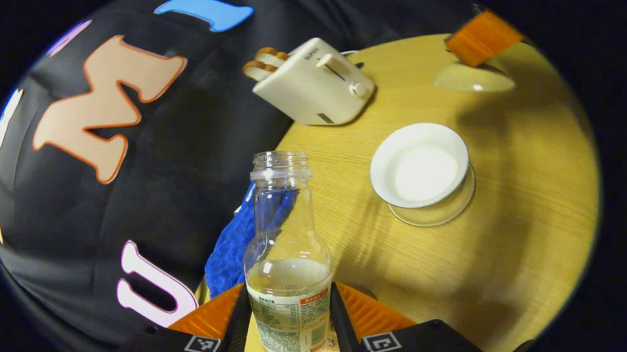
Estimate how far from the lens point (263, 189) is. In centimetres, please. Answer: 10.7 cm
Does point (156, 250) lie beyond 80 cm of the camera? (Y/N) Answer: N
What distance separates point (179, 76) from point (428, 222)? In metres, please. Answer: 0.529 m
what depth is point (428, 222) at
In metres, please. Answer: 0.152 m
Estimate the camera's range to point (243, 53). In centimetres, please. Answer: 41.7 cm
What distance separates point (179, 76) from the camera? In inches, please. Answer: 13.4 in
